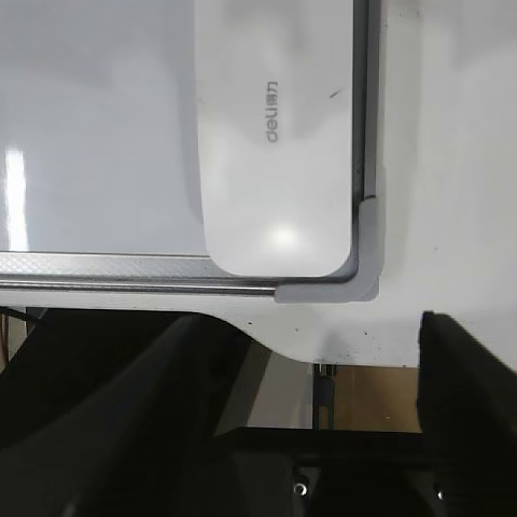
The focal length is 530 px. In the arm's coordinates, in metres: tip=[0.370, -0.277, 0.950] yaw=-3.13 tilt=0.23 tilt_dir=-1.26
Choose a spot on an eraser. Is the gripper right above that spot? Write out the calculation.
Eraser: at (275, 140)
Spot straight below the gripper: (321, 253)
Error right in the image ≈ -0.017 m
Error up in the image ≈ 0.044 m
Image right, in the arm's axes = (cos(yaw), sin(yaw)) = (cos(-3.13), sin(-3.13)) = (-1.000, -0.012)
Image up, in the arm's axes = (-sin(yaw), cos(yaw)) = (0.012, -1.000)
Move = error right * image right + error up * image up = -0.017 * (-1.000, -0.012) + 0.044 * (0.012, -1.000) = (0.018, -0.044) m
New position = tip + move = (0.370, -0.277) + (0.018, -0.044) = (0.388, -0.321) m
Length of the move = sqrt(0.018^2 + (-0.044)^2) = 0.048 m
Lined up (within 0.02 m)? 0.048 >= 0.02, so no
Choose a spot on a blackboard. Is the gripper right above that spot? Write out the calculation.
Blackboard: at (74, 107)
Spot straight below the gripper: (321, 253)
Error right in the image ≈ -0.113 m
Error up in the image ≈ 0.058 m
Image right, in the arm's axes = (cos(yaw), sin(yaw)) = (cos(-3.13), sin(-3.13)) = (-1.000, -0.012)
Image up, in the arm's axes = (-sin(yaw), cos(yaw)) = (0.012, -1.000)
Move = error right * image right + error up * image up = -0.113 * (-1.000, -0.012) + 0.058 * (0.012, -1.000) = (0.114, -0.057) m
New position = tip + move = (0.370, -0.277) + (0.114, -0.057) = (0.484, -0.334) m
Length of the move = sqrt(0.114^2 + (-0.057)^2) = 0.127 m
Lined up (within 0.02 m)? 0.127 >= 0.02, so no
